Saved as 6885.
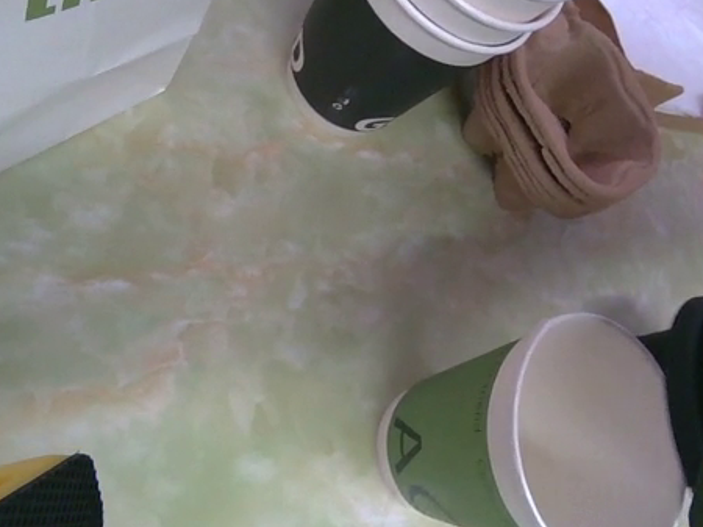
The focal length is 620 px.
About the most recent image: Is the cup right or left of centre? right
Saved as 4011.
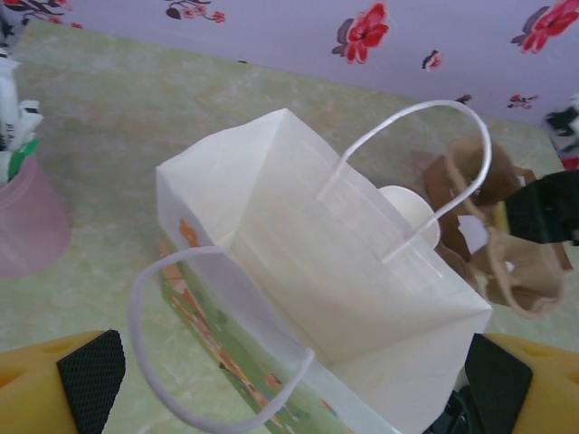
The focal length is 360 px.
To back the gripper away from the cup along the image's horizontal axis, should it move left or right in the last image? right
